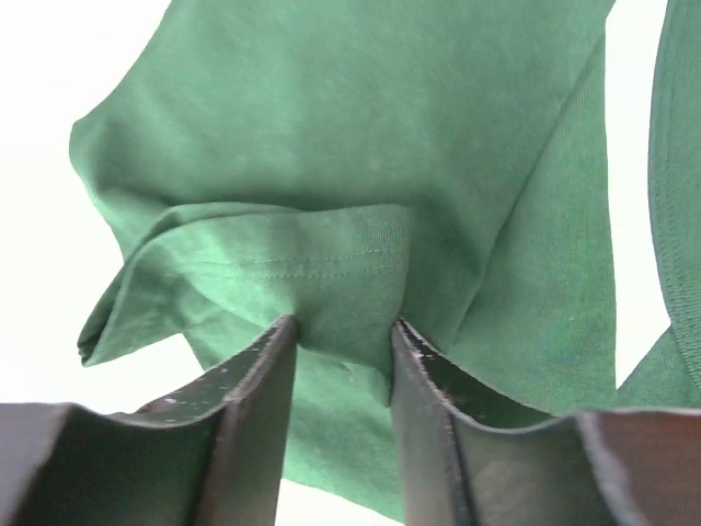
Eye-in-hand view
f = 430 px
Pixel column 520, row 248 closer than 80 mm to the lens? No
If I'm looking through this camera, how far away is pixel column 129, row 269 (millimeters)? The camera is 178 mm from pixel column 129, row 269.
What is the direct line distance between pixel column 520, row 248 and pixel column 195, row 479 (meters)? About 0.135 m apart.
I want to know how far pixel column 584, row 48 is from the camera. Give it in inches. Pixel column 584, row 48 sits about 5.4 in away.
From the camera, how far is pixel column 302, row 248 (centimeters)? Roughly 14.9 cm from the viewpoint.
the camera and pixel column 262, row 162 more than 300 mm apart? No
